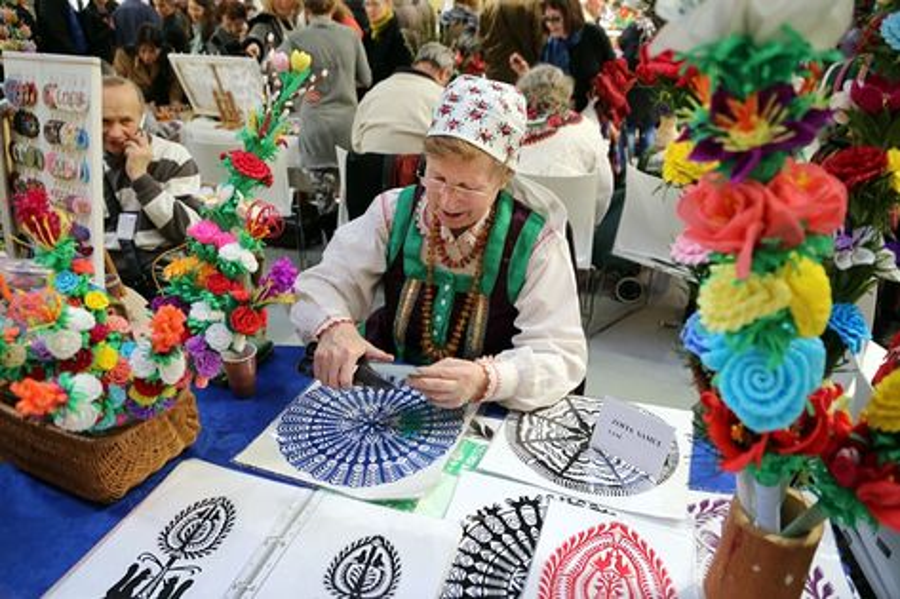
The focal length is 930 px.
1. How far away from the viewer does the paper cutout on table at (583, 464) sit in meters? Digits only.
1.60
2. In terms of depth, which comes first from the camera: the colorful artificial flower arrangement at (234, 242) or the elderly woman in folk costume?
colorful artificial flower arrangement
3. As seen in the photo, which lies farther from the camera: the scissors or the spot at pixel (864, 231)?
scissors
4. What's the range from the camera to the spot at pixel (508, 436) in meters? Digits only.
1.67
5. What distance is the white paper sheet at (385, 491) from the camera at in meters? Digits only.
1.52
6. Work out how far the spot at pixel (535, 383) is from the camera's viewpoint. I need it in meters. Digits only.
1.74
